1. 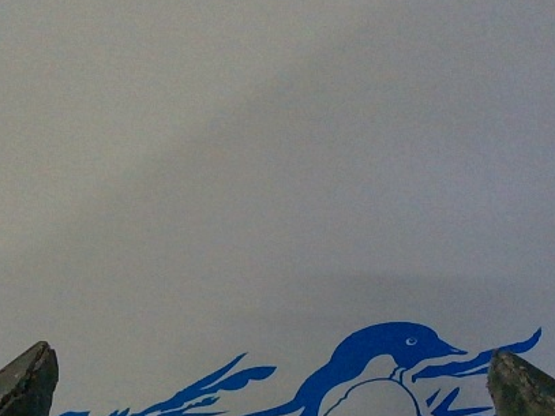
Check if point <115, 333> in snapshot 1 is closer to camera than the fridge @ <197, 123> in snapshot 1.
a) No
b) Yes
a)
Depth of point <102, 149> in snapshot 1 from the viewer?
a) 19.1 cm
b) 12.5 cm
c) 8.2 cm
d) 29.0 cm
a)
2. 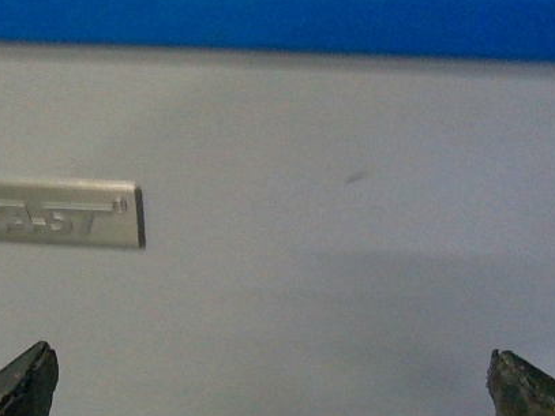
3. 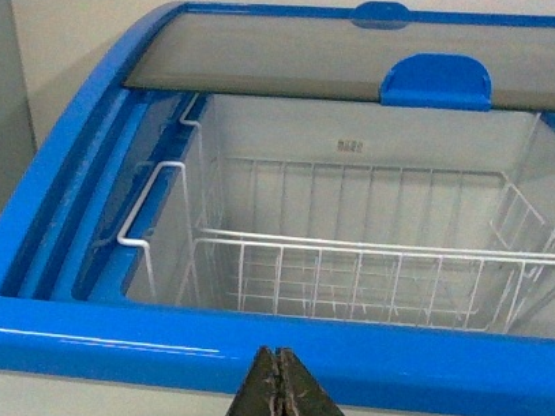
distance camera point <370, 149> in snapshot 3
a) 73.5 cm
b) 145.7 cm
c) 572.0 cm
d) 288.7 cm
a)
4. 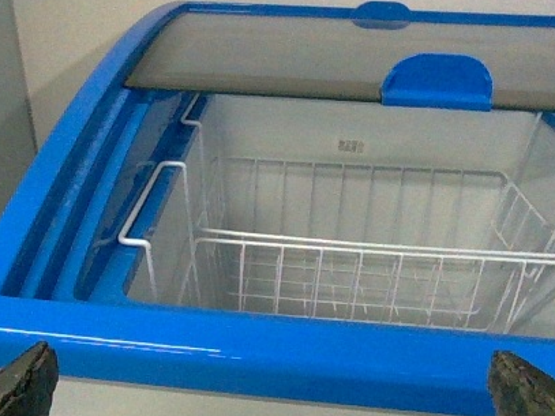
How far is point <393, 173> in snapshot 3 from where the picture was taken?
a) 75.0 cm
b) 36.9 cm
a)
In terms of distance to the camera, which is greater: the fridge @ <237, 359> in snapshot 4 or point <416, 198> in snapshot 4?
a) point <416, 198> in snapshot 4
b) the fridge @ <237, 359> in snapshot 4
a)
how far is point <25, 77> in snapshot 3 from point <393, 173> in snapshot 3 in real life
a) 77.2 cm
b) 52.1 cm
b)
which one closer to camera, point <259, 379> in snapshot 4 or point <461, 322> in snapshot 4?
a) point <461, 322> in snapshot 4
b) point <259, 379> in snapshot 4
b)
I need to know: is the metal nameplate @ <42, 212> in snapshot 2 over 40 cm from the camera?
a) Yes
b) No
b)
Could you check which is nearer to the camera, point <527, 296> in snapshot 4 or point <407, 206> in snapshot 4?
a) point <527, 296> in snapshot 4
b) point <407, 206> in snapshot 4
a)
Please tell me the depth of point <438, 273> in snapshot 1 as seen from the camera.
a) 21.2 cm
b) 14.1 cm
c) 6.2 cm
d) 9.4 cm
a)
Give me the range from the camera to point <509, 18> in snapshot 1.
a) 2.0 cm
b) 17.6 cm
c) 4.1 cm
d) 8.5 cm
b)
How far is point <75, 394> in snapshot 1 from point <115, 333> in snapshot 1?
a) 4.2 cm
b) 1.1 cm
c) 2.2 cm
a)
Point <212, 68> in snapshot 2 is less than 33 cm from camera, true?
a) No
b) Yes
b)
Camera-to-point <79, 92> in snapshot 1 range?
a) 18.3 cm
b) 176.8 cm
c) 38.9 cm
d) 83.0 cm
a)
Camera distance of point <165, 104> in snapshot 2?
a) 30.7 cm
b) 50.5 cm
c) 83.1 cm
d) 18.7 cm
d)
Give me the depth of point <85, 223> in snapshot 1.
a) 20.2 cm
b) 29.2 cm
a)
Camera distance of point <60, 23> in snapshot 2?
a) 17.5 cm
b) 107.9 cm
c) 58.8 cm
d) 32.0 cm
a)
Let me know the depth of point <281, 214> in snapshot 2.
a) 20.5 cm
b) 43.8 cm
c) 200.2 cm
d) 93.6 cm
a)
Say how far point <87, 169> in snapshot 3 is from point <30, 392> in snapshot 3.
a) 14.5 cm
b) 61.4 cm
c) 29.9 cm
a)
